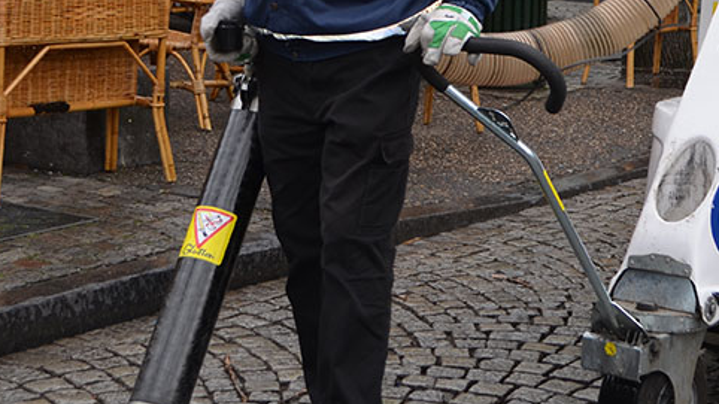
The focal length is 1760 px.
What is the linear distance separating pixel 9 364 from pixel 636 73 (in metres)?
7.03

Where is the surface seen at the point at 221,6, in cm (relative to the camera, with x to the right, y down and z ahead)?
(-31, -45, 401)

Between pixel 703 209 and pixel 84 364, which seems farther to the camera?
pixel 84 364

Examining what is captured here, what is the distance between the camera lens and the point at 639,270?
4.32m

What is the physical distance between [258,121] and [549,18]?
1003 cm

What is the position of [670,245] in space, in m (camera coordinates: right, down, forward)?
(0.76, 0.11, 4.27)

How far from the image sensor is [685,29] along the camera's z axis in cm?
1091

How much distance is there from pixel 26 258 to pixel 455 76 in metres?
2.74

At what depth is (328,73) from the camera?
12.6ft

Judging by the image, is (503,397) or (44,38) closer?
(503,397)

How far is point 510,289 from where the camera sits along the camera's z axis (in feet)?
20.3

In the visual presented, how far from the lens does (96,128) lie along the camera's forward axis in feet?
25.6

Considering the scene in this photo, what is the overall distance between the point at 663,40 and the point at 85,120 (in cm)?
501

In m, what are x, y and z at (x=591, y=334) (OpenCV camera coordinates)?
(0.55, 0.31, 4.17)

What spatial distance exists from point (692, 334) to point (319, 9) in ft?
4.07

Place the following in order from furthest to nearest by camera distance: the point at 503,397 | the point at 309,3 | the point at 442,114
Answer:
the point at 442,114
the point at 503,397
the point at 309,3

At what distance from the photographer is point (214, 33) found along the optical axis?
13.0 ft

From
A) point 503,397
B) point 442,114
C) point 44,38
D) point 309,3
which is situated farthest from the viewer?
point 442,114

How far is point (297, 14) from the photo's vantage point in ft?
12.5

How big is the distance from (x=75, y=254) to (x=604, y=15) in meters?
2.44

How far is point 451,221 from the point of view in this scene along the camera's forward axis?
23.9 feet

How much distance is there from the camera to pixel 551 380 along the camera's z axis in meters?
5.09

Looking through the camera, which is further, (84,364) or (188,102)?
(188,102)
